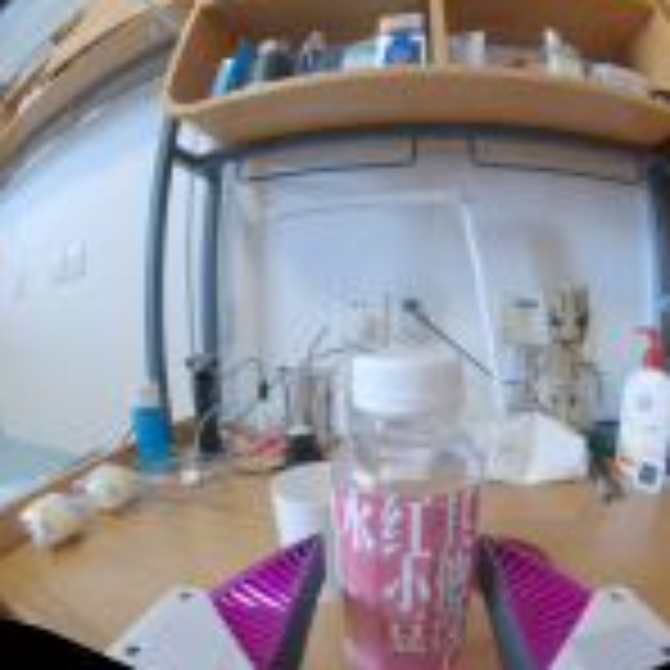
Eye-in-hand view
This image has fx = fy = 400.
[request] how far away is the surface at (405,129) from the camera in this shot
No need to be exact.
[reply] about 54 cm
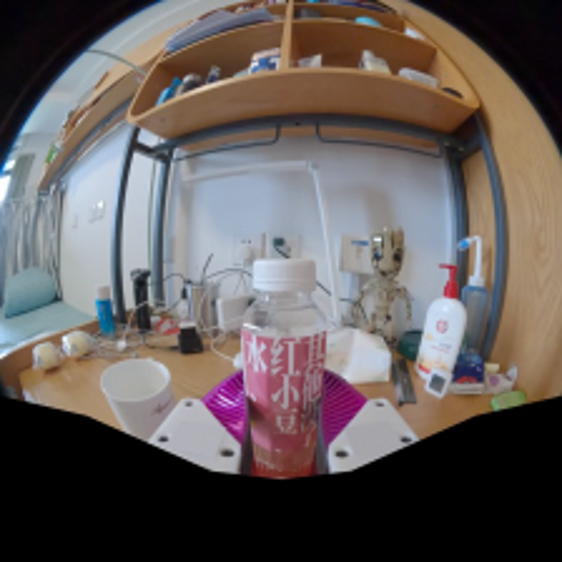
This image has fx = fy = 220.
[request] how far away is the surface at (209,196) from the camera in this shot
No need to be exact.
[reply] about 56 cm
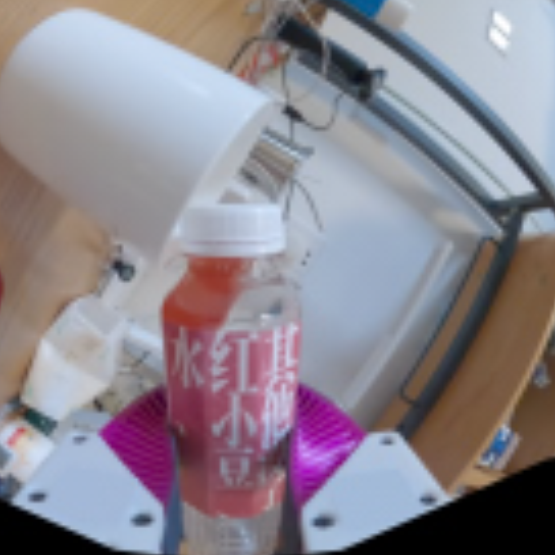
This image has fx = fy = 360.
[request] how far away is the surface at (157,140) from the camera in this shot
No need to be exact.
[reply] about 9 cm
